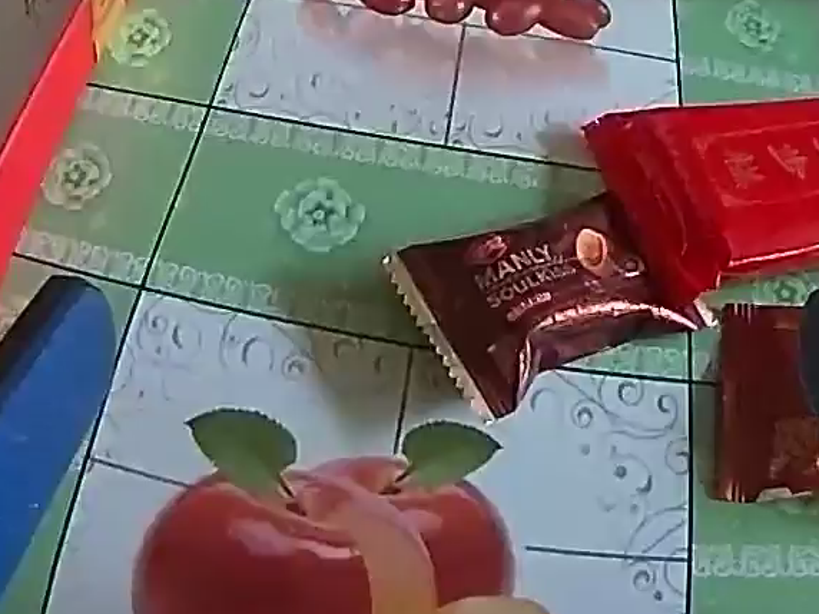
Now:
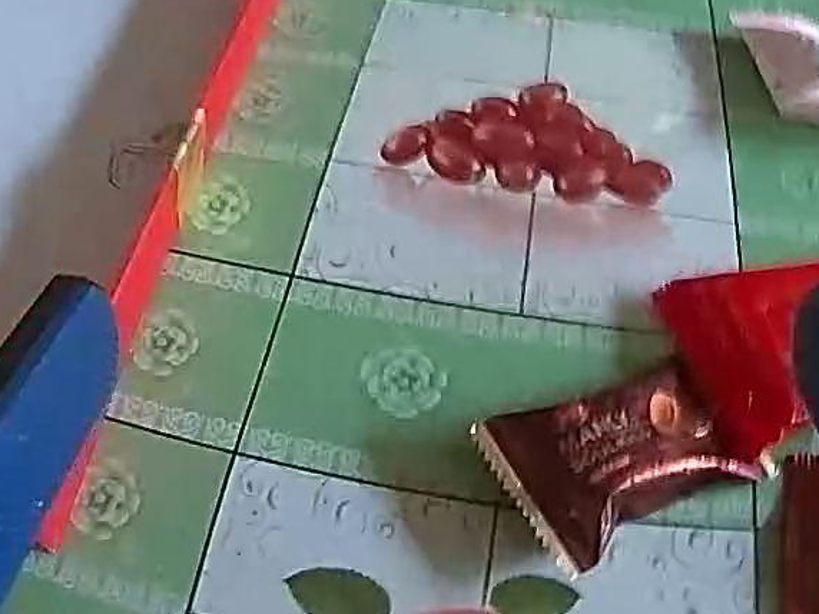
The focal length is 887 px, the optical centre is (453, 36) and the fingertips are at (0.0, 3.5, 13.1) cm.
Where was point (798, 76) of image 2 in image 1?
out of view
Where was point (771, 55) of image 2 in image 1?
out of view
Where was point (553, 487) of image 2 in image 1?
[469, 325]
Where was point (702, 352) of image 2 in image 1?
[635, 191]
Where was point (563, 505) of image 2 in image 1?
[479, 344]
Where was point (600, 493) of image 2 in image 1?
[519, 331]
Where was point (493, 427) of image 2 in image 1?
[407, 258]
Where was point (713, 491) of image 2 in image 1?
[645, 339]
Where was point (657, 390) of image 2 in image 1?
[586, 226]
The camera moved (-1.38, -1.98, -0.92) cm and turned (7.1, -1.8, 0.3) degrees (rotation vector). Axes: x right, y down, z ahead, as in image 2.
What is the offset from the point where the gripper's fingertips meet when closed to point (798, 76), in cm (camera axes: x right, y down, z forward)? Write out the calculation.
Same point in image 1: out of view, so can't triangulate
Depth by eye ≈ 30.8 cm
Right of the camera ≈ 12.7 cm
Down from the camera ≈ 1.5 cm
Offset = (right, down, depth) - fingertips = (12.7, 1.5, 30.8) - (0.0, 3.5, 13.1) = (12.7, -2.0, 17.7) cm
Between the fingers? no
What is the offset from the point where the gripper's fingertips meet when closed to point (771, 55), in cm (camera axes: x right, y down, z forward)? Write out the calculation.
Same point in image 1: out of view, so can't triangulate
Depth by eye ≈ 32.1 cm
Right of the camera ≈ 12.0 cm
Down from the camera ≈ 0.7 cm
Offset = (right, down, depth) - fingertips = (12.0, 0.7, 32.1) - (0.0, 3.5, 13.1) = (12.0, -2.8, 19.0) cm
Between the fingers? no
